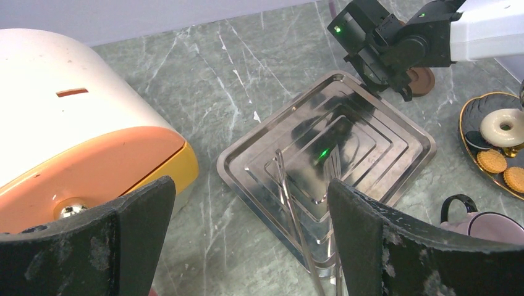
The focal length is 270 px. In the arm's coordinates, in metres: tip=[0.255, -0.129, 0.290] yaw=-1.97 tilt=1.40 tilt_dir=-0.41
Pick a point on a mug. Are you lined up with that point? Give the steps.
Mug: pixel (488, 225)
Where the gripper would land if lowered straight down: (242, 254)
Offset right in the picture ≈ 0.339 m
Offset up in the picture ≈ 0.033 m
Picture right, in the arm's axes = (cos(yaw), sin(yaw)) = (cos(-1.97), sin(-1.97)) = (-0.389, -0.921)
Picture up, in the arm's axes = (-sin(yaw), cos(yaw)) = (0.921, -0.389)
Move = offset right × picture right + offset up × picture up = 0.339 × (-0.389, -0.921) + 0.033 × (0.921, -0.389) = (-0.101, -0.325) m
New position = tip + move = (0.255, -0.129) + (-0.101, -0.325) = (0.154, -0.454) m
Length of the move = √((-0.101)² + (-0.325)²) = 0.340 m
Lined up (within 0.02 m)? 0.340 ≥ 0.02, so no
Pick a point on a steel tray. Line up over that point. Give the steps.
Steel tray: pixel (335, 117)
Where the gripper would land if lowered straight down: (242, 254)
Offset right in the picture ≈ 0.170 m
Offset up in the picture ≈ 0.253 m
Picture right, in the arm's axes = (cos(yaw), sin(yaw)) = (cos(-1.97), sin(-1.97)) = (-0.389, -0.921)
Picture up, in the arm's axes = (-sin(yaw), cos(yaw)) = (0.921, -0.389)
Move = offset right × picture right + offset up × picture up = 0.170 × (-0.389, -0.921) + 0.253 × (0.921, -0.389) = (0.167, -0.255) m
New position = tip + move = (0.255, -0.129) + (0.167, -0.255) = (0.422, -0.384) m
Length of the move = √(0.167² + (-0.255)²) = 0.305 m
Lined up before the move (within 0.02 m)? 0.305 ≥ 0.02, so no
